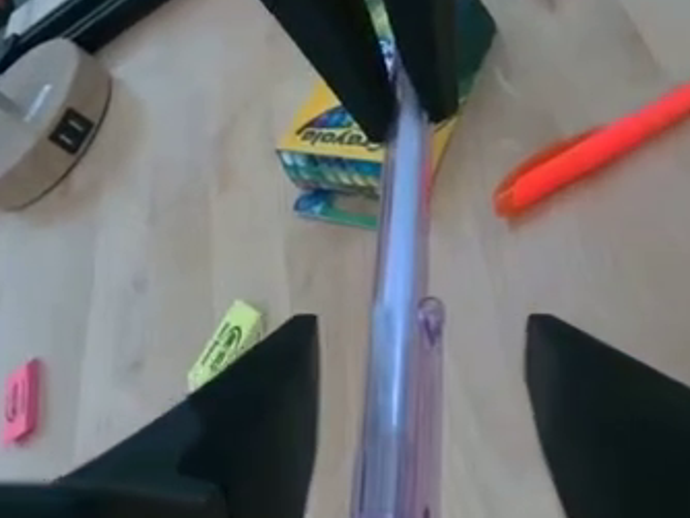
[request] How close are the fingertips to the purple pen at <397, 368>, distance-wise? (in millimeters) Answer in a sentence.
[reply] Distance from the claw tips to the purple pen at <397, 368> is estimated at 11 millimeters.
